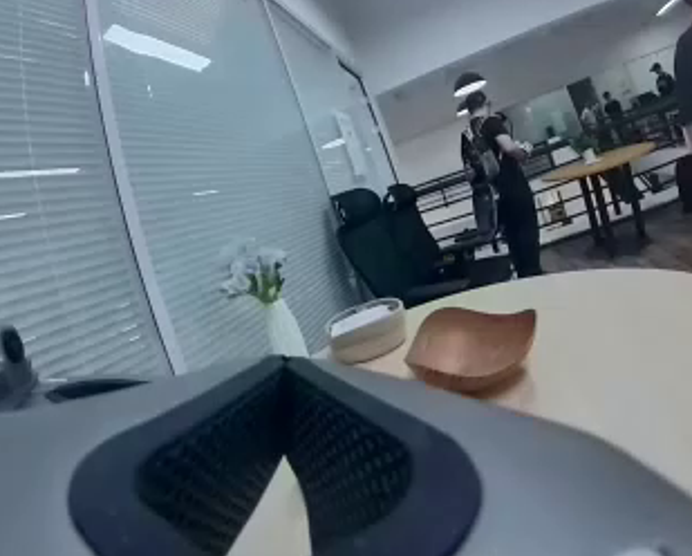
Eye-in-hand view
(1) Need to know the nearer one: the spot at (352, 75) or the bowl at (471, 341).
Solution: Going with the bowl at (471, 341).
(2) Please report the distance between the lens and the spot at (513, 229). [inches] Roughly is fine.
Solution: It's 89 in away.
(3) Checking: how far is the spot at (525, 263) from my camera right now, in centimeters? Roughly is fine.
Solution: The depth is 229 cm.
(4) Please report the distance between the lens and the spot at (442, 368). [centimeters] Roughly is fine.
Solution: Around 66 cm.
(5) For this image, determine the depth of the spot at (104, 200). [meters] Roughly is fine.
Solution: Looks like 0.56 m.
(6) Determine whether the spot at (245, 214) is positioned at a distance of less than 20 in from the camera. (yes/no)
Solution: no
